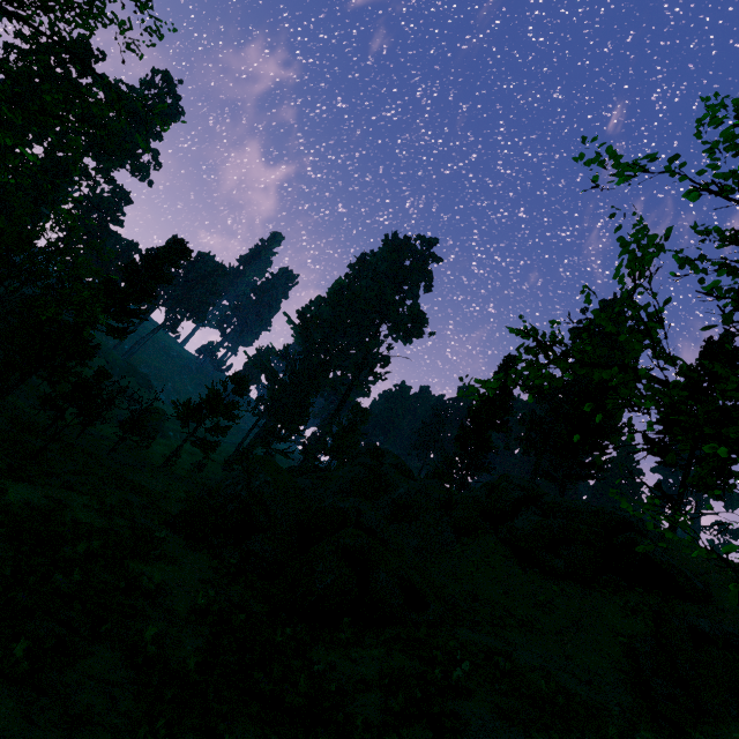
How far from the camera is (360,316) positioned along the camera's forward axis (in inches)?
2876

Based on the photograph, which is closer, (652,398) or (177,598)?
(652,398)

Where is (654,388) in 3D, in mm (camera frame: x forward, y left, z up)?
(3367, -2594, -174)

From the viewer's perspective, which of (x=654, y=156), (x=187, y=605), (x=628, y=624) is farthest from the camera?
(x=628, y=624)

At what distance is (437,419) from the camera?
7881 cm

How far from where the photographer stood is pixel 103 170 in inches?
2687

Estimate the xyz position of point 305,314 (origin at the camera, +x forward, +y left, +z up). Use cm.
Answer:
(7775, 1348, 1154)

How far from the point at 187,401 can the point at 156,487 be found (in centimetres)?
999

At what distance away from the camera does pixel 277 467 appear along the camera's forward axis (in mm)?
21688

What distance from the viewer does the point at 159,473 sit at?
3216 cm

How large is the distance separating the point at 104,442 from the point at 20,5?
4465 cm

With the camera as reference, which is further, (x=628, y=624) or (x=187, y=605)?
(x=628, y=624)

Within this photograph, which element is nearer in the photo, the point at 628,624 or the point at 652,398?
the point at 652,398

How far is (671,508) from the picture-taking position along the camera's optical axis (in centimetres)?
446

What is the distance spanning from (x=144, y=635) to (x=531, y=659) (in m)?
12.2

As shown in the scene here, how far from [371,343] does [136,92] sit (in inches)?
2577

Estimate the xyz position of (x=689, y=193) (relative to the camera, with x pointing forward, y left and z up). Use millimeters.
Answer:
(3154, -2735, 1503)

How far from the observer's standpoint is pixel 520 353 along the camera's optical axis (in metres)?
5.43

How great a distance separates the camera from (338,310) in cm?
7450

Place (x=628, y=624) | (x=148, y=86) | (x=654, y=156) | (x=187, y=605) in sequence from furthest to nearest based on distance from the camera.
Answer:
(x=148, y=86) > (x=628, y=624) > (x=187, y=605) > (x=654, y=156)

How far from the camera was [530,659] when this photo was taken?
12.6 meters

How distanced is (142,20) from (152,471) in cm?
3035

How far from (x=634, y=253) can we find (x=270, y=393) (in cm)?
6710
